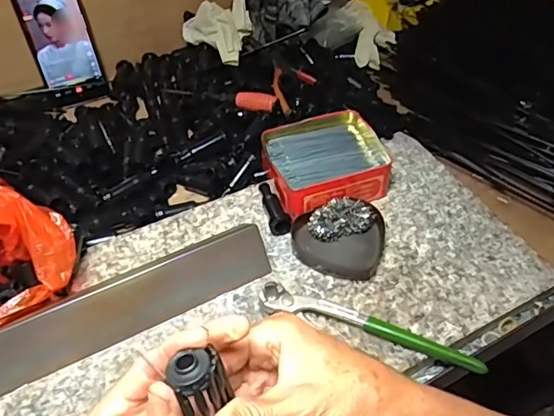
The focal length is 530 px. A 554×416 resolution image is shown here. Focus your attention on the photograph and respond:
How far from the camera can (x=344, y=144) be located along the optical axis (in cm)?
60.1

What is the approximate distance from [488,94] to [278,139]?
0.295 m

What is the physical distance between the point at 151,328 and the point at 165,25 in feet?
1.575

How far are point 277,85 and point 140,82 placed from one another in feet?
0.662

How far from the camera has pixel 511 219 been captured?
1.896 ft

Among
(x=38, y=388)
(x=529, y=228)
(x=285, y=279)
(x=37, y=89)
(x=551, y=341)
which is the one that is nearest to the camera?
(x=38, y=388)

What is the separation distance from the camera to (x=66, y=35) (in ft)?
2.217

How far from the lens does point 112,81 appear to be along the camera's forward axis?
74.8 cm

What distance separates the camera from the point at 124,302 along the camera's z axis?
1.556ft

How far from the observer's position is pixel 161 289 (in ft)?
1.594

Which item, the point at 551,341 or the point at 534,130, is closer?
the point at 534,130

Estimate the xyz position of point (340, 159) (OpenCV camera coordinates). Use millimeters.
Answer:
(71, -54, 588)

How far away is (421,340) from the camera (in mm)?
449

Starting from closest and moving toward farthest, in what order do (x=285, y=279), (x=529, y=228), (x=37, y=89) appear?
(x=285, y=279) < (x=529, y=228) < (x=37, y=89)

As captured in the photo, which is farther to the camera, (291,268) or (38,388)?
(291,268)

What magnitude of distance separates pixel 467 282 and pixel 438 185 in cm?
13.0

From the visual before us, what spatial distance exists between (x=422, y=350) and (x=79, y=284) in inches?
12.74

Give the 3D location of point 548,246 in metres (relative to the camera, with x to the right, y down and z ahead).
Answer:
(0.291, 0.041, 0.552)

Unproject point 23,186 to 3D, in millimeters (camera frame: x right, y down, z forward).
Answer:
(-264, -22, 563)

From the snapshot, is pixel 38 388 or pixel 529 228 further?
pixel 529 228

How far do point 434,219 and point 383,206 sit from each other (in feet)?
0.184

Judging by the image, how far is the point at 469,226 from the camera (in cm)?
54.7

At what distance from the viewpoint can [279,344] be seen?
0.280 m
